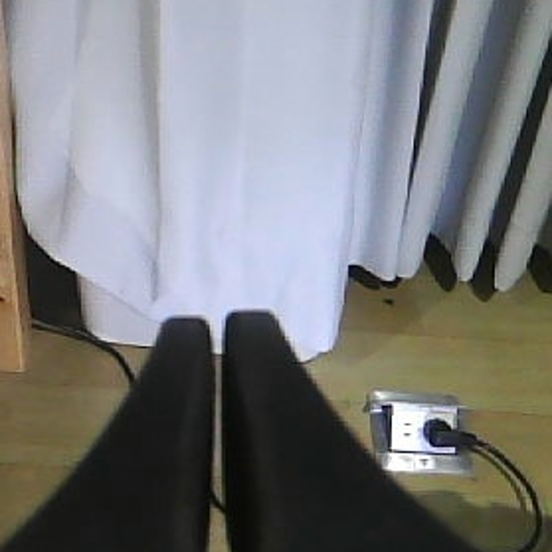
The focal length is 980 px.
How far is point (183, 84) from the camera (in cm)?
108.9
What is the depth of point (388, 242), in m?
1.420
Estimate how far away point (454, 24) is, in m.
1.210
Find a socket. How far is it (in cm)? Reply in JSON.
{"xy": [398, 414], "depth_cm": 126.2}
